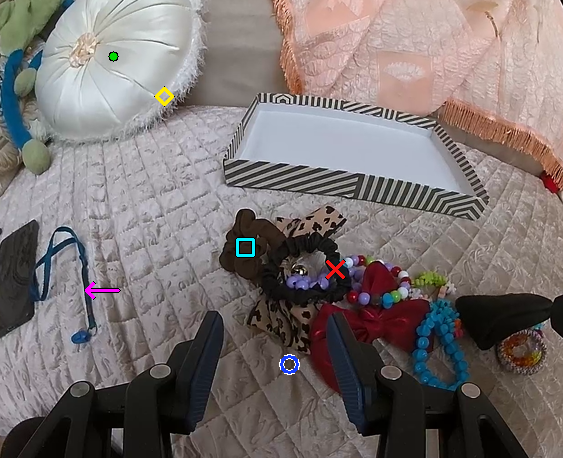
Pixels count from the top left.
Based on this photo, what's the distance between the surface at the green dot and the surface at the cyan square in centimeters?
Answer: 41.9
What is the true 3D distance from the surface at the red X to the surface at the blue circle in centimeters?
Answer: 7.7
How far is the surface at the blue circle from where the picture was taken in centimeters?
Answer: 18.1
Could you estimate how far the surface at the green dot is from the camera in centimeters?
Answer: 34.2
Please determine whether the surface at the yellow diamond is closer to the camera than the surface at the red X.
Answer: no
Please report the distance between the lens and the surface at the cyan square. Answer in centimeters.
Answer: 21.4
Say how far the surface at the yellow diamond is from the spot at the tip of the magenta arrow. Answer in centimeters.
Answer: 33.9
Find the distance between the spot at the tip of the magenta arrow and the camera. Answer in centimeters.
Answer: 20.4
